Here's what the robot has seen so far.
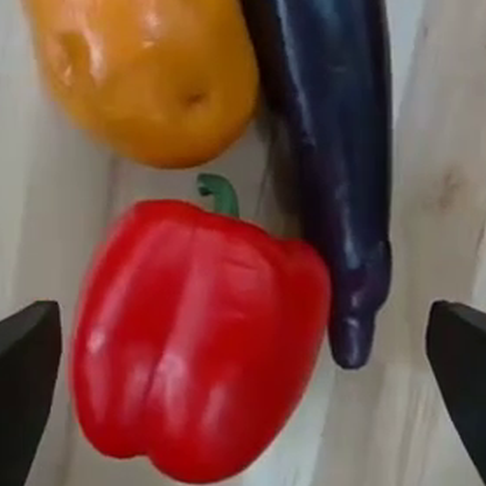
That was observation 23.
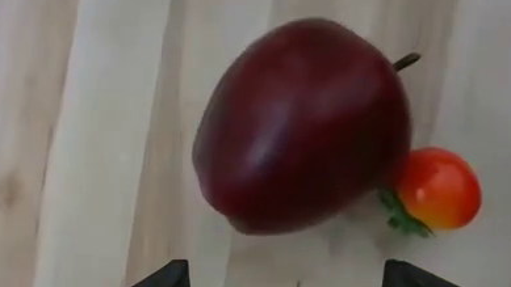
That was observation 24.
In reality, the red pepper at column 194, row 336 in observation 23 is 0.063 meters wide.
